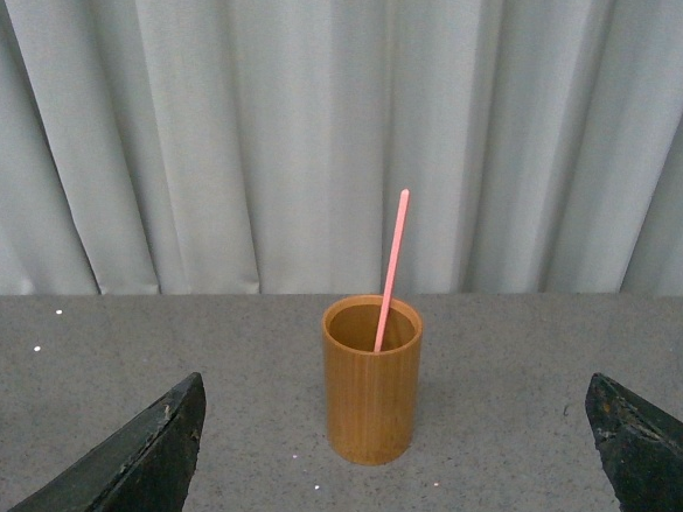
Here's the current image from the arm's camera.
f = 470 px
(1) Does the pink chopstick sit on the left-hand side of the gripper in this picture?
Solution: No
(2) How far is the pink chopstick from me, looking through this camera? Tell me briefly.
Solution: About 398 millimetres from the camera.
